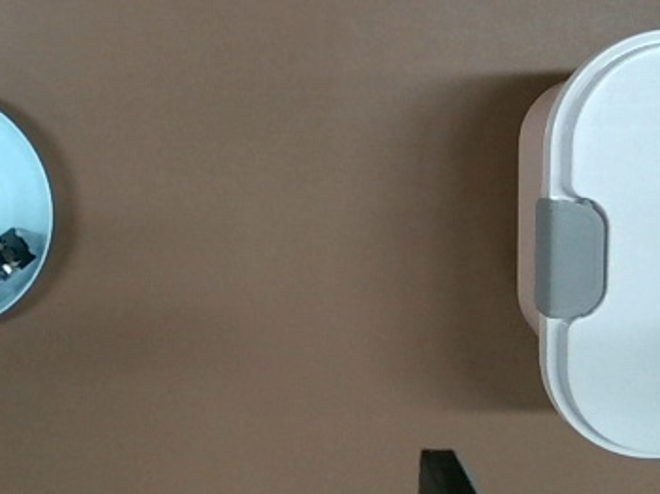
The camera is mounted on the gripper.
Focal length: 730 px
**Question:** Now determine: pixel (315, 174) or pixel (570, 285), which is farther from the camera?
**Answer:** Depth comparison of pixel (315, 174) and pixel (570, 285): the farther is pixel (315, 174).

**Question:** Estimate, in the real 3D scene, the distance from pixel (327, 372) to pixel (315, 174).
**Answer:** The actual distance between pixel (327, 372) and pixel (315, 174) is close to 15.4 centimeters.

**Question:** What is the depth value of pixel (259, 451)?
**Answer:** By my estimate, pixel (259, 451) is 58.7 centimeters from the camera.

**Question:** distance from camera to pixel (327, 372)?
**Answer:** Pixel (327, 372) appears at a camera distance of 57.7 centimeters.

